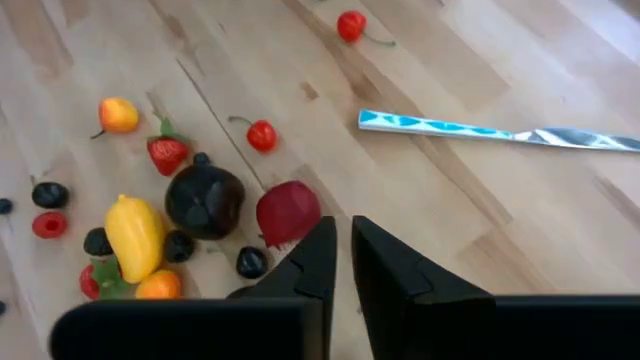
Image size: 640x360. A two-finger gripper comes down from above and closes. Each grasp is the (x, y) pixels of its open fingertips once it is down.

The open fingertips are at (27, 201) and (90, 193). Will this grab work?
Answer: Yes

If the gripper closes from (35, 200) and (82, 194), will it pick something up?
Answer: Yes

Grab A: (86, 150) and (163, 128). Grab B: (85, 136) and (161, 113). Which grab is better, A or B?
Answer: B

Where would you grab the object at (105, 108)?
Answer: [[118, 94], [132, 149]]

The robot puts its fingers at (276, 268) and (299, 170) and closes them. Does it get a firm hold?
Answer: Yes

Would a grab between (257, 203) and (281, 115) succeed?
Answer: No

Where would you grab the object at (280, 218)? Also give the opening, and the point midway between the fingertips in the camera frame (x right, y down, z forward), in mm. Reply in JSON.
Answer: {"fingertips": [[251, 248], [326, 185]], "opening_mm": 75, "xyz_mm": [-22, 29, 252]}

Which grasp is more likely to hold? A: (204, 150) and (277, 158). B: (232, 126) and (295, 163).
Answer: B

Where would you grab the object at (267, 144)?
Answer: [[243, 156], [286, 125]]

